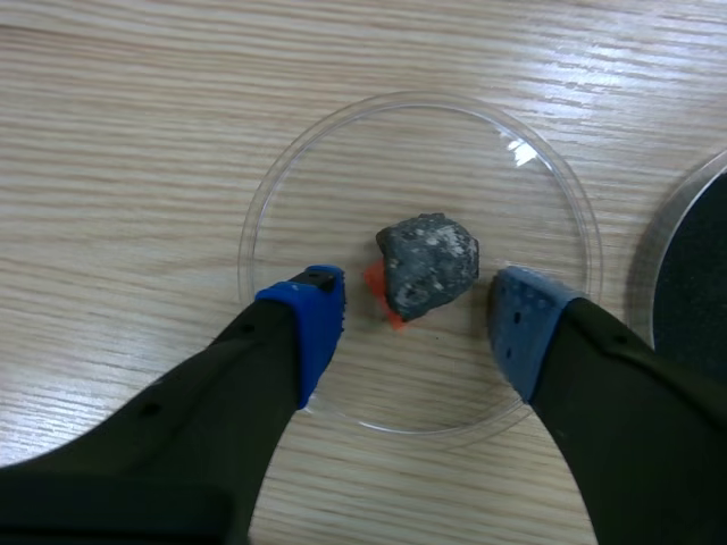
* **the grey speckled mineral camera depth (cm):** 10.1
* **lens-to-spot at pixel (1, 413) distance (cm):** 13.8
* **the spot at pixel (315, 457) distance to camera (cm):** 13.1
